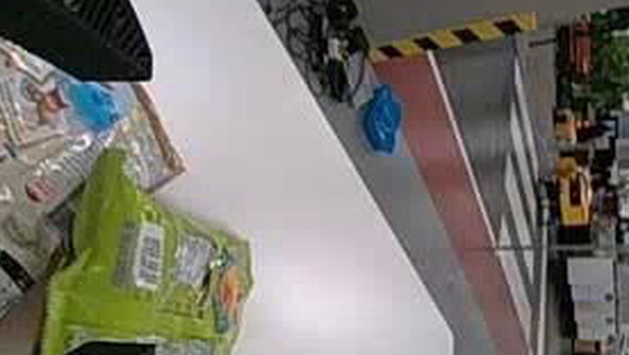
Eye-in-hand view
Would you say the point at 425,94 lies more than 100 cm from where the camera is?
Yes
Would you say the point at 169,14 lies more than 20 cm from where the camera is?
Yes
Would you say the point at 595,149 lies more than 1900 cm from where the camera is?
No
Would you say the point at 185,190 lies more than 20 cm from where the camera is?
Yes
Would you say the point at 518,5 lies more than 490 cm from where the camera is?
No
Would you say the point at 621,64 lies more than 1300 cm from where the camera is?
No
